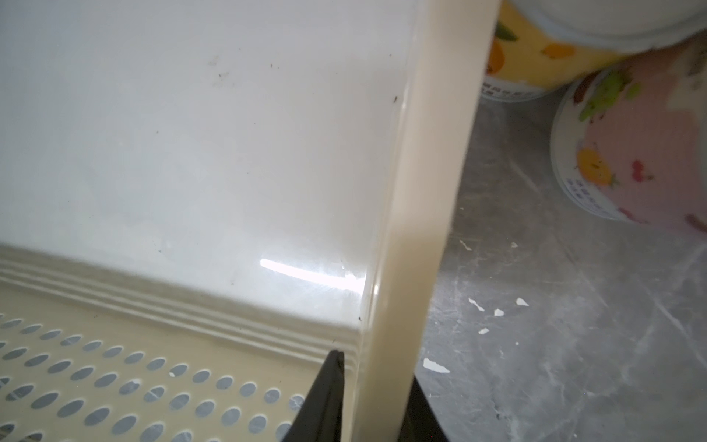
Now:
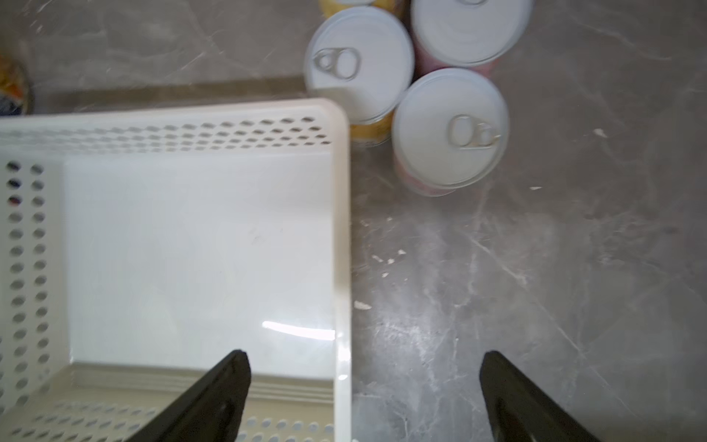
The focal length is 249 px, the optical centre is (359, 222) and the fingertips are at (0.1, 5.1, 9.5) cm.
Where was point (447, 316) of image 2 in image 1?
[569, 405]
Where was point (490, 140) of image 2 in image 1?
out of view
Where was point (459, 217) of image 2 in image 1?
[648, 264]
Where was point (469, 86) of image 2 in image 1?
out of view
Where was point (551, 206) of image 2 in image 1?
out of view
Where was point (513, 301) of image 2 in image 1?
[691, 404]
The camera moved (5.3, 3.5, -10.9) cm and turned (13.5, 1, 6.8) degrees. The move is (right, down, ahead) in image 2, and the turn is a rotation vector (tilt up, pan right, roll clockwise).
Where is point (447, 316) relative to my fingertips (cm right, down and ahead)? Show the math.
Same point in image 1: (569, 405)
Lens distortion: small
Without the rotation = (569, 405) rotated by (-13.5, -1, -6.8) degrees = (636, 476)
Shift in x = 636 - 447 = 189 px
Pixels from centre = 636 - 359 = 277 px
Depth = (focal length · move right - pixels from centre · move ahead) / shift = (249 · 5.3 - 277 · (-10.9)) / 189 = (1319.7 - (-3019.3)) / 189 = 4339 / 189 = 23.0 cm
Right of the camera ≈ 8.1 cm
Down from the camera ≈ 8.1 cm
Offset = (right, down, depth) - fingertips = (8.1, 8.1, 23.0) - (0.1, 5.1, 9.5) = (8.0, 3.0, 13.5) cm
Between the fingers? no
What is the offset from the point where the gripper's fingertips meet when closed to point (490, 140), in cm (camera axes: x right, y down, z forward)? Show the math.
Same point in image 1: out of view, so can't triangulate
Depth ≈ 17.1 cm
Right of the camera ≈ 9.0 cm
Down from the camera ≈ -5.2 cm
Offset = (right, down, depth) - fingertips = (9.0, -5.2, 17.1) - (0.1, 5.1, 9.5) = (8.9, -10.3, 7.6) cm
Between the fingers? no
